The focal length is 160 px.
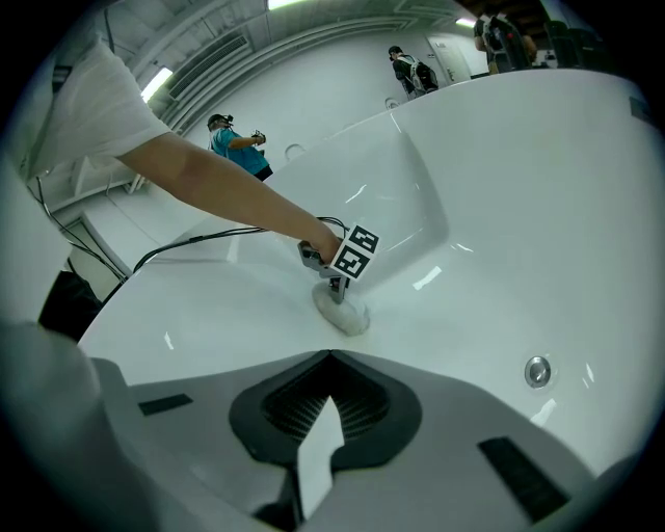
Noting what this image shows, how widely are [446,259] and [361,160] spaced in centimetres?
42.8

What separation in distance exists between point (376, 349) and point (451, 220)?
47.2cm

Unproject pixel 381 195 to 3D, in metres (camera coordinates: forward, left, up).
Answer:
(0.506, -0.174, 0.262)

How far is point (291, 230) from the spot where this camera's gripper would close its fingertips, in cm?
22.6

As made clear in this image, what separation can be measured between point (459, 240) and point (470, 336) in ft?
1.019

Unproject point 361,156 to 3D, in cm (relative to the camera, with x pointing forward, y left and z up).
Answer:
(45.8, -9.8, 38.6)

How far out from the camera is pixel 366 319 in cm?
42.6

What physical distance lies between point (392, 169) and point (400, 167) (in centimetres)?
3.3

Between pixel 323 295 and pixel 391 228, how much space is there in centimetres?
34.8

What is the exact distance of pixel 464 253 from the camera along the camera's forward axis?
1.342 ft

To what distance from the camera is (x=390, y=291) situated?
0.476 m

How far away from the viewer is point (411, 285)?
0.451 m

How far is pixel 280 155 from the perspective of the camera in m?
2.137

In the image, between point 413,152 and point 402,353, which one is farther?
point 413,152

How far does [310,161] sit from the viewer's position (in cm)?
46.1

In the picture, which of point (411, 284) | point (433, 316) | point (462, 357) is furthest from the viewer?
point (411, 284)

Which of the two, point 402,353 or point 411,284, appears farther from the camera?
point 411,284

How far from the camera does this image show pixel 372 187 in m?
0.497

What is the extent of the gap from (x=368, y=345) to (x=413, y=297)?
0.186m

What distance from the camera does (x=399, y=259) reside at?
1.726 feet

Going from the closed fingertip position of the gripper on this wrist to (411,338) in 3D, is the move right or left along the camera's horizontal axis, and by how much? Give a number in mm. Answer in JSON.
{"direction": "right", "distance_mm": 206}

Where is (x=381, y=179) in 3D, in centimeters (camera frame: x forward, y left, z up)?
(48.6, -17.2, 31.6)

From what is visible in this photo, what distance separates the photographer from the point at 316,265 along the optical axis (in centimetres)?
34.3

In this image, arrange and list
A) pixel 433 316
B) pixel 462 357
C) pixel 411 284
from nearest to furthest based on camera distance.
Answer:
pixel 462 357
pixel 433 316
pixel 411 284

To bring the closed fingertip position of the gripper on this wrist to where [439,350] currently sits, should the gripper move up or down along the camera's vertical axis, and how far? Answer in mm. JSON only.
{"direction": "down", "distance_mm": 130}

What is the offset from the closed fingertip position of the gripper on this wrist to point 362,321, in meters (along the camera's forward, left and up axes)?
(0.304, -0.089, -0.084)
